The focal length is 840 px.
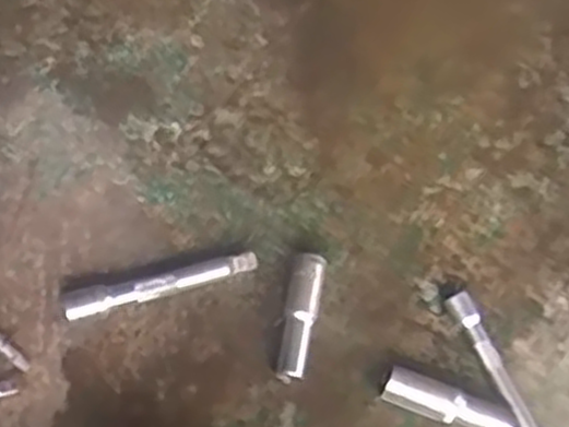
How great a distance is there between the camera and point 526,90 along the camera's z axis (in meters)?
0.638

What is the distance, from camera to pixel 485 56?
642 mm

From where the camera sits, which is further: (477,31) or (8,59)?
(477,31)

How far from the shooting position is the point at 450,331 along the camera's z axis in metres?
0.554

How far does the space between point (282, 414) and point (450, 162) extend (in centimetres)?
21.7

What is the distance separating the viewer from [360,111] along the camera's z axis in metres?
0.611

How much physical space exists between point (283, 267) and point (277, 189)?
56 mm

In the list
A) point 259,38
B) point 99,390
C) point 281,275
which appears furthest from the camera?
point 259,38

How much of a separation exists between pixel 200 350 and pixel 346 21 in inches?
10.96

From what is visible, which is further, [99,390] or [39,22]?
[39,22]

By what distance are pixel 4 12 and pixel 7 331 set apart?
0.237 metres

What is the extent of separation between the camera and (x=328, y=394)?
52.6 centimetres

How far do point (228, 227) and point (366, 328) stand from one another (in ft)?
0.364

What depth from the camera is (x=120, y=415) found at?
1.638 feet

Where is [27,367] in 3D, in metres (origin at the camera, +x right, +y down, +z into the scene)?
(-0.157, 0.094, 0.493)

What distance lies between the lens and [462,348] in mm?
550

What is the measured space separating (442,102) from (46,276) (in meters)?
0.302

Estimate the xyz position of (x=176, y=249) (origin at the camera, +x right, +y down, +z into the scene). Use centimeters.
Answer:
(-7.1, 2.3, 54.5)

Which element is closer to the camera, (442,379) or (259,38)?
(442,379)

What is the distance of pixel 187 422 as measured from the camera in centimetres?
50.2

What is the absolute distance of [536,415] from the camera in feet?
1.785

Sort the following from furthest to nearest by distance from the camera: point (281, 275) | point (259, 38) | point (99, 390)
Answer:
point (259, 38) > point (281, 275) > point (99, 390)

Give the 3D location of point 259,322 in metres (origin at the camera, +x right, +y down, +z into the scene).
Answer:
(-0.016, 0.070, 0.535)
